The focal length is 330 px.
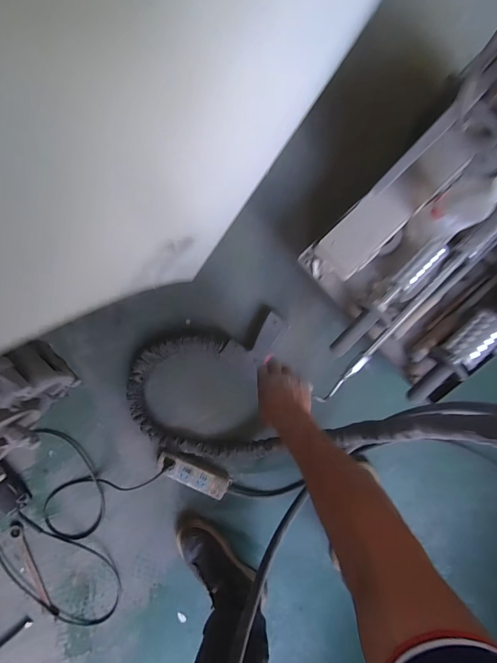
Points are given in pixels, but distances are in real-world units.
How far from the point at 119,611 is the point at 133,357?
643 millimetres

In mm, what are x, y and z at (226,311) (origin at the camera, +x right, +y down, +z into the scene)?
(-54, -49, 804)

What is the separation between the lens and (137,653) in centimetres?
84.8

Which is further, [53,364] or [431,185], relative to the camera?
[431,185]

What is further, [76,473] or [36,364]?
[76,473]

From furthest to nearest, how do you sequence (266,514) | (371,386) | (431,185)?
(266,514) > (371,386) > (431,185)

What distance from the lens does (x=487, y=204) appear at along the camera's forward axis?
51.6 cm

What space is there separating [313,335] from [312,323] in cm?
2.8

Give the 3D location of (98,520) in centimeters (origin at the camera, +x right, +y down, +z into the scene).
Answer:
(-36.5, 45.9, 80.7)

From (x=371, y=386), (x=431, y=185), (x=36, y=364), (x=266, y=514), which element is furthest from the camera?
(x=266, y=514)

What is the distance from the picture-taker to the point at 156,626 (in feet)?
2.76

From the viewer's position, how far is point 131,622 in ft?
2.74

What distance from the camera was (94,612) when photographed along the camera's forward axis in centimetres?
83.1

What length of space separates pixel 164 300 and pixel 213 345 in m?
0.17

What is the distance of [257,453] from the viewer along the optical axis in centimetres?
76.3

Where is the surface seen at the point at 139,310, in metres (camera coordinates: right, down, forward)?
(-0.267, -0.052, 0.815)

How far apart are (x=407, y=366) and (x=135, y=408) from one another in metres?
0.61

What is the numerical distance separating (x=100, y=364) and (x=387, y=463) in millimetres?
747

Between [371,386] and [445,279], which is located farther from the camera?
[371,386]

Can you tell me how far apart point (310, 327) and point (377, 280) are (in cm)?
18.3

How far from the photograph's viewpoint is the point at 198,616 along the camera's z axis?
0.84 metres

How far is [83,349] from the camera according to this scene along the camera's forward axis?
31.38 inches

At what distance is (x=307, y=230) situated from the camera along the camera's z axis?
774 millimetres
